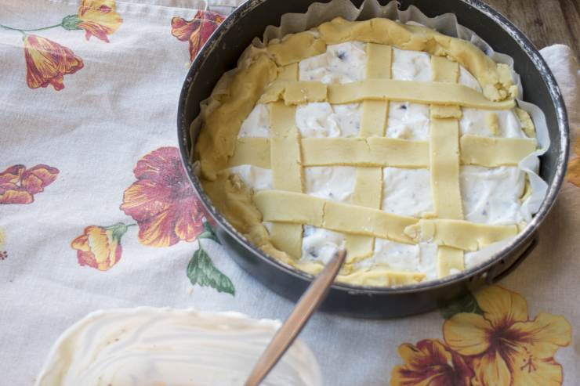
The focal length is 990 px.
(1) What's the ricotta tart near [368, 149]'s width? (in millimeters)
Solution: 226 millimeters
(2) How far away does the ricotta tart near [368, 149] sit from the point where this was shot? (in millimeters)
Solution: 670 millimeters
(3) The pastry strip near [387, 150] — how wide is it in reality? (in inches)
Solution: 0.7 inches
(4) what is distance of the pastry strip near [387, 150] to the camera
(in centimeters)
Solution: 67.0 centimeters
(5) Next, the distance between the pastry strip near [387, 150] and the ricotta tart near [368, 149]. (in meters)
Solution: 0.013 meters
